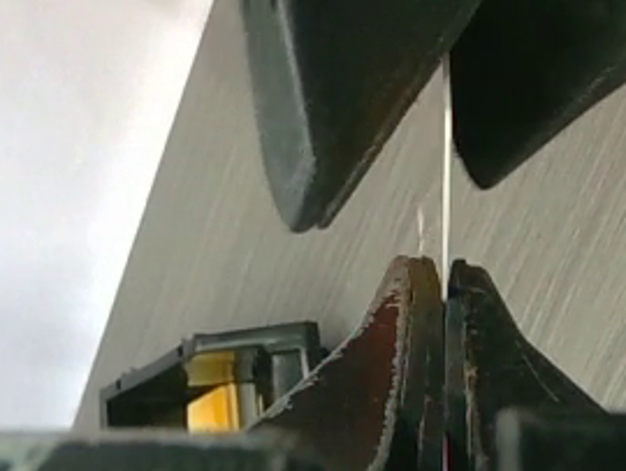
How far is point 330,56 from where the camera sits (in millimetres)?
90

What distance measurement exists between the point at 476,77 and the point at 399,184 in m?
0.35

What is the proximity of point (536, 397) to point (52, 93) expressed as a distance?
28.03 inches

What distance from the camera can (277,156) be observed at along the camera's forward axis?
0.439ft

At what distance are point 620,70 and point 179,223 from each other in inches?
24.63

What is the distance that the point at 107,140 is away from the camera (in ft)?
2.59

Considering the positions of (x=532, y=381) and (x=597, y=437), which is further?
(x=532, y=381)

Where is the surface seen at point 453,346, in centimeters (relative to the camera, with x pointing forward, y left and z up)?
(10.3, -1.6, -1.3)

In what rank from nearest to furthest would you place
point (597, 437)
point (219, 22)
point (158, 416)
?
point (597, 437) < point (158, 416) < point (219, 22)

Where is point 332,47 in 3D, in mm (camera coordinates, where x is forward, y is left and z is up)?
(88, -2, 18)

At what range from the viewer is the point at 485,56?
146 millimetres

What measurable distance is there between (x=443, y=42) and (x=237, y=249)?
0.56 meters

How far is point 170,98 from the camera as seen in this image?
79.1 cm

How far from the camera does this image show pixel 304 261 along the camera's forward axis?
0.57 metres

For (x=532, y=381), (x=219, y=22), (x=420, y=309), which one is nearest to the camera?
(x=532, y=381)

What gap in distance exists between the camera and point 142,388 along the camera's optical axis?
591 millimetres

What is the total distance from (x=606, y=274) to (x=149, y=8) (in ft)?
1.60

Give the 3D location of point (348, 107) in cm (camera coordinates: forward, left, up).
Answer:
(10.2, -0.4, 1.4)

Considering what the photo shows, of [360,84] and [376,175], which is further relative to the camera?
[376,175]

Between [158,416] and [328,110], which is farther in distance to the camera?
[158,416]

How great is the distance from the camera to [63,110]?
0.76 metres

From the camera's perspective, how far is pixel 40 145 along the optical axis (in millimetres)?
769

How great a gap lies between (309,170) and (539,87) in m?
0.04
